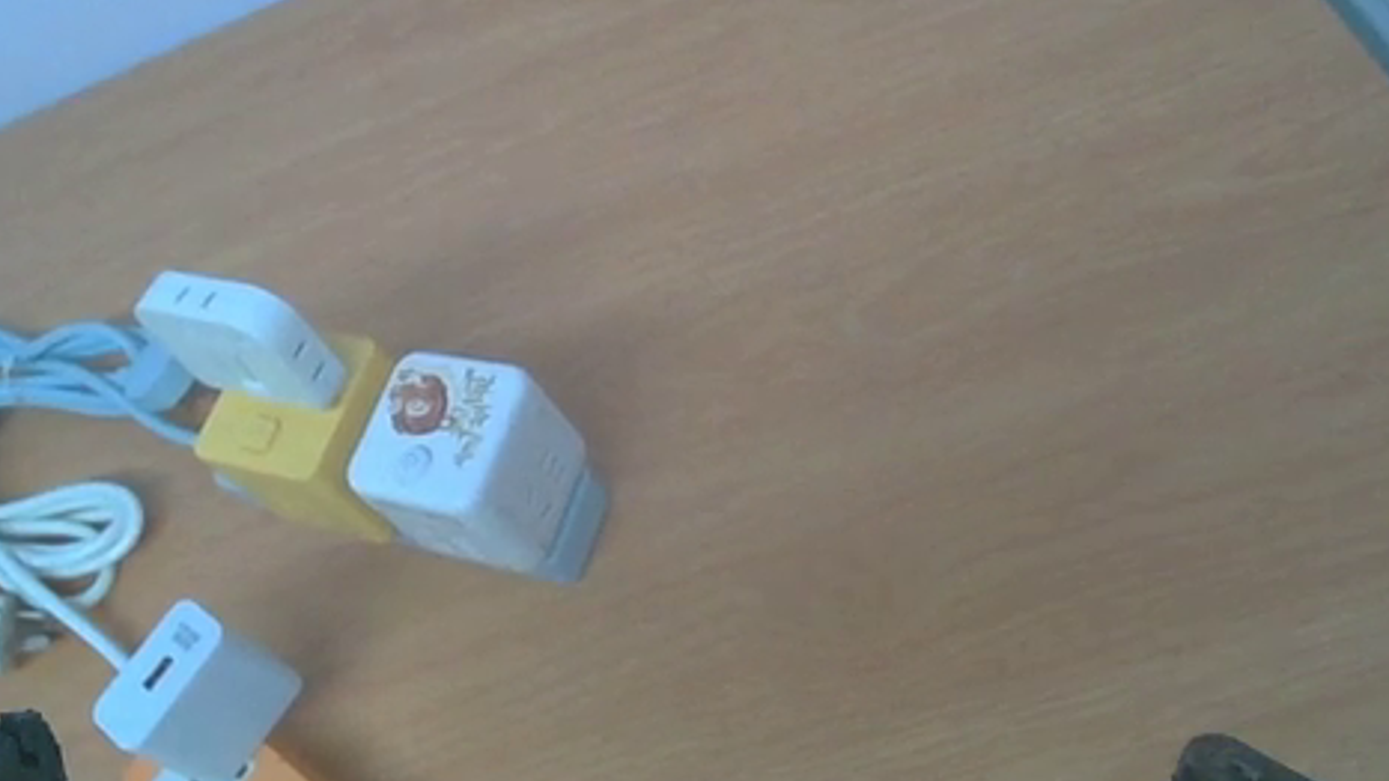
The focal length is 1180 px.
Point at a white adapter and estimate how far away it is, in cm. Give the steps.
Pixel: (198, 696)
Edges: (136, 657), (259, 746)
Span in pixels = √((259 - 136)² + (746 - 657)²) = 152 px
True span ≈ 5.5 cm
Depth = focal length × true span / span in pixels = 1180 × 5.5 / 152 = 42.7 cm
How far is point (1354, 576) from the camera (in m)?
0.36
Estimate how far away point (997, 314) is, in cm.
44.4
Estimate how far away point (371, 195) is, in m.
0.60
